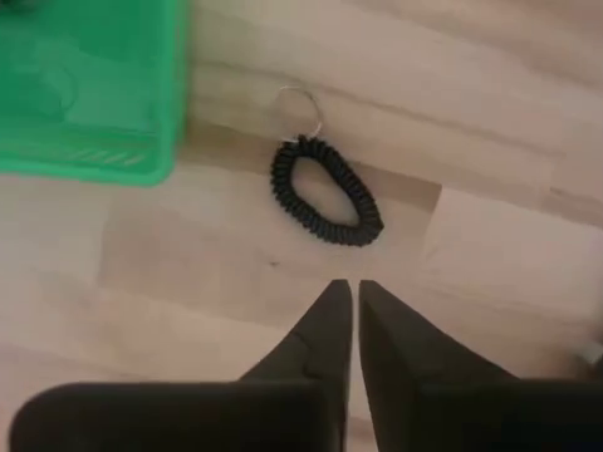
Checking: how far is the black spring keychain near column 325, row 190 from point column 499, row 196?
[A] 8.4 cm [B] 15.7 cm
[A]

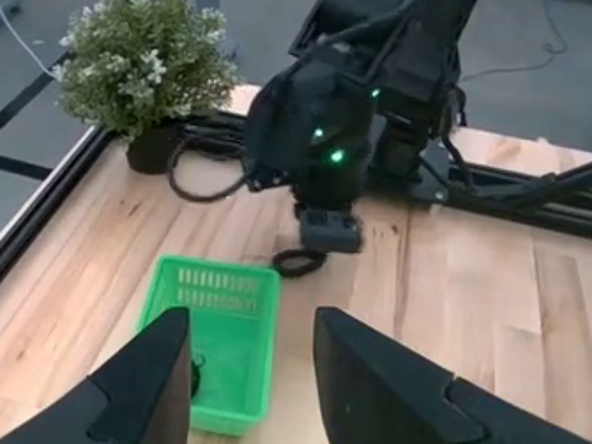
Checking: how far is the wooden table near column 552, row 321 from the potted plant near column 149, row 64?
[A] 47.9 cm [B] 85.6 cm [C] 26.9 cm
[A]

